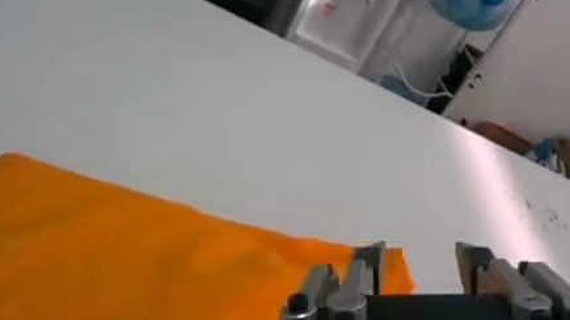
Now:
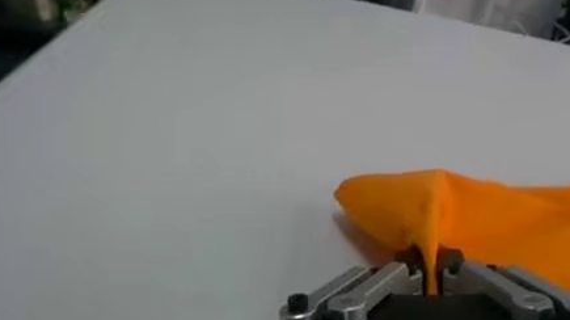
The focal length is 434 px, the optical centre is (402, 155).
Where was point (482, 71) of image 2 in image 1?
[207, 59]
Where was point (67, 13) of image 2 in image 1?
out of view
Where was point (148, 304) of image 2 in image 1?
out of view
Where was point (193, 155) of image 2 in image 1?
out of view
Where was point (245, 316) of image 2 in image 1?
out of view
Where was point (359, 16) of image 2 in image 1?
out of view
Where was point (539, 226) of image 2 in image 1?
[48, 204]
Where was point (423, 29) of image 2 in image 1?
[176, 5]
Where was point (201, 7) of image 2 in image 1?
out of view
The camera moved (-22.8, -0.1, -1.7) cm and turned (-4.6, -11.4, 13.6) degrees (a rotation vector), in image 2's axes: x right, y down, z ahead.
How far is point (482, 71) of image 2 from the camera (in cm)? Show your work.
In image 1: (207, 59)
Lens distortion: small
Without the rotation = (207, 59) rotated by (4.6, 11.4, -13.6) degrees = (281, 67)
Shift in x = 281 - 482 = -201 px
Pixels from centre = 281 - 402 = -121 px
Depth = (focal length × move right - pixels from centre × move ahead) / shift = (434 × (-22.8) - (-121) × (-1.7)) / (-201) = (-9895.2 - 205.7) / (-201) = -10100.9 / (-201) = 50.3 cm
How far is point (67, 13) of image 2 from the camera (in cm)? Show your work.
In image 1: out of view, so can't triangulate
Depth ≈ 156.3 cm
